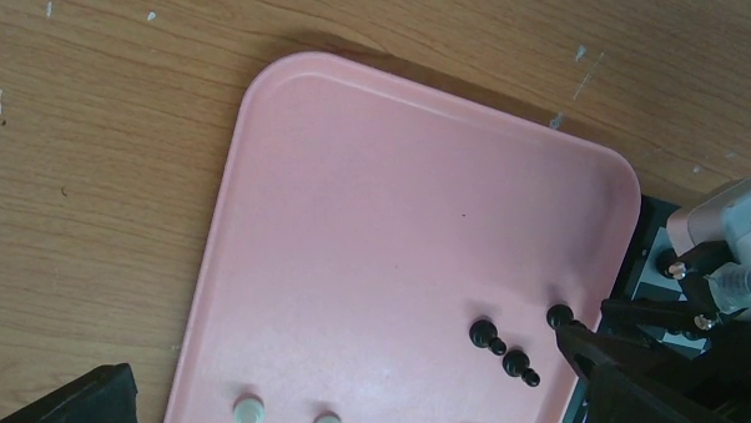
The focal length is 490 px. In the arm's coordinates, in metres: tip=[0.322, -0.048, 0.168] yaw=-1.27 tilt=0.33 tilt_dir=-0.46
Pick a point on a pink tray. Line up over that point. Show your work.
Pink tray: at (392, 210)
Spot straight below the gripper: (291, 231)
Error right in the picture ≈ 0.052 m
Error up in the picture ≈ 0.008 m
Picture right, in the arm's axes = (cos(yaw), sin(yaw)) = (cos(-1.27), sin(-1.27)) = (0.296, -0.955)
Picture up, in the arm's axes = (-sin(yaw), cos(yaw)) = (0.955, 0.296)
Move = error right · picture right + error up · picture up = 0.052 · (0.296, -0.955) + 0.008 · (0.955, 0.296) = (0.023, -0.047) m
Goal = tip + move = (0.322, -0.048) + (0.023, -0.047) = (0.345, -0.095) m
Distance to move = √(0.023² + (-0.047)²) = 0.052 m
Lined up to begin with (within 0.02 m)? 0.052 ≥ 0.02, so no
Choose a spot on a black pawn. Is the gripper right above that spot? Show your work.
Black pawn: at (483, 335)
Spot straight below the gripper: (291, 231)
Error right in the picture ≈ 0.103 m
Error up in the picture ≈ -0.063 m
Picture right, in the arm's axes = (cos(yaw), sin(yaw)) = (cos(-1.27), sin(-1.27)) = (0.296, -0.955)
Picture up, in the arm's axes = (-sin(yaw), cos(yaw)) = (0.955, 0.296)
Move = error right · picture right + error up · picture up = 0.103 · (0.296, -0.955) + (-0.063) · (0.955, 0.296) = (-0.030, -0.117) m
Goal = tip + move = (0.322, -0.048) + (-0.030, -0.117) = (0.292, -0.165) m
Distance to move = √((-0.030)² + (-0.117)²) = 0.121 m
Lined up (within 0.02 m)? 0.121 ≥ 0.02, so no
